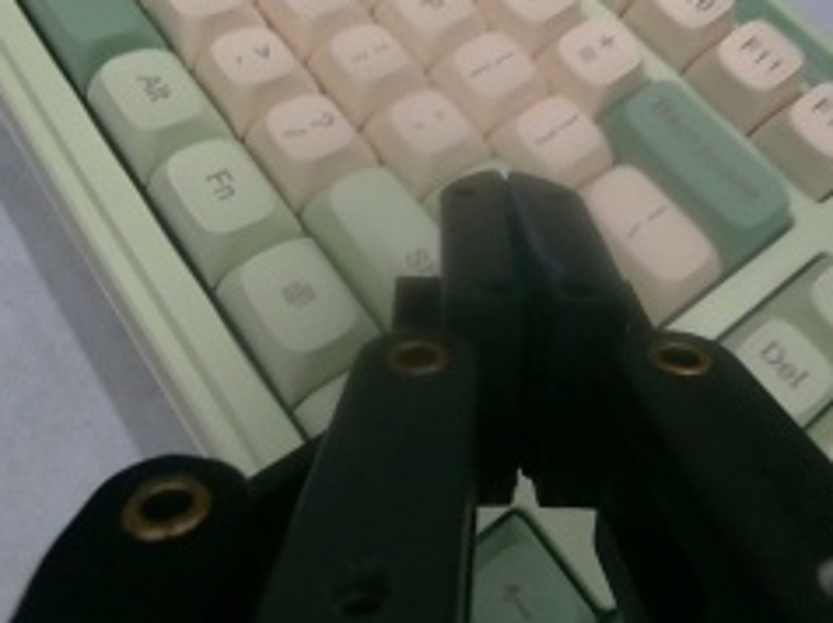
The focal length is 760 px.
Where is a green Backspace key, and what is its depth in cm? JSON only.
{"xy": [694, 169], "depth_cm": 13.6}
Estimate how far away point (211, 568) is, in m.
0.054
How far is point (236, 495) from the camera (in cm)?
6.1
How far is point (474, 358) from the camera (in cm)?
7.3
